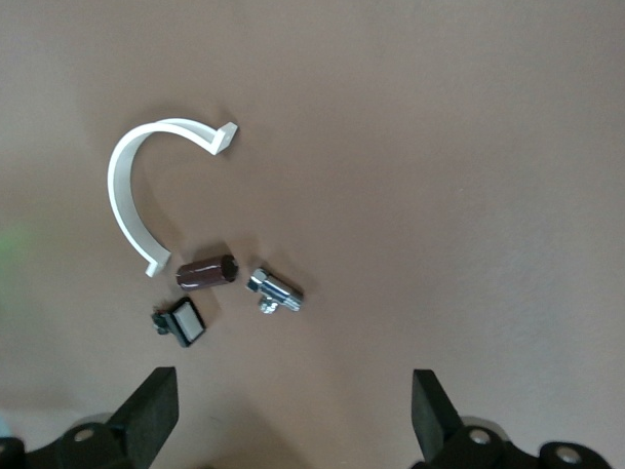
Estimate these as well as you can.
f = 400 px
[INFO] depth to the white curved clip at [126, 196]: 0.424 metres
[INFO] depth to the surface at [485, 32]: 0.277 metres
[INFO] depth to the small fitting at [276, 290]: 0.404 metres
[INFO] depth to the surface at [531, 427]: 0.401 metres
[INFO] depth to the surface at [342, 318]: 0.414 metres
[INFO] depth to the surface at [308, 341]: 0.441 metres
